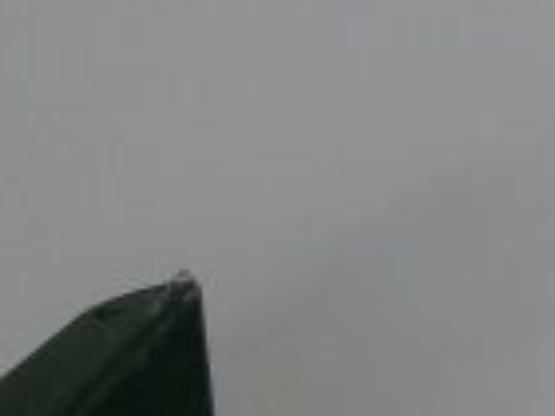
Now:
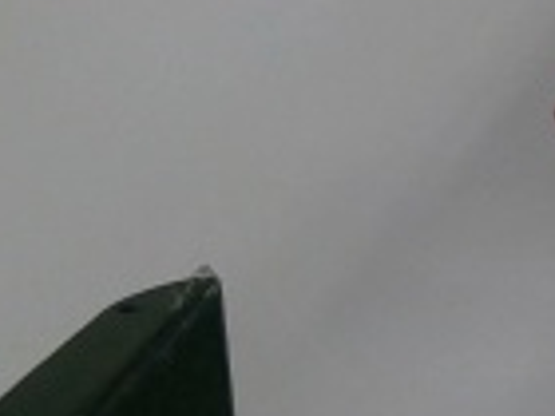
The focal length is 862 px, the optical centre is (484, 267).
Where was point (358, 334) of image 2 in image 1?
out of view
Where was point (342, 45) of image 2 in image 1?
out of view
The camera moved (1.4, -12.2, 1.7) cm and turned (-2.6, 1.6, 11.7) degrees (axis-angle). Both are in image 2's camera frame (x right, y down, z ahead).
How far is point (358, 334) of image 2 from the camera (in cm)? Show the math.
In image 1: out of view, so can't triangulate
Estimated depth ≈ 22.4 cm
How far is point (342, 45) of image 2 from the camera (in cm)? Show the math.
In image 1: out of view, so can't triangulate
Estimated depth ≈ 28.4 cm
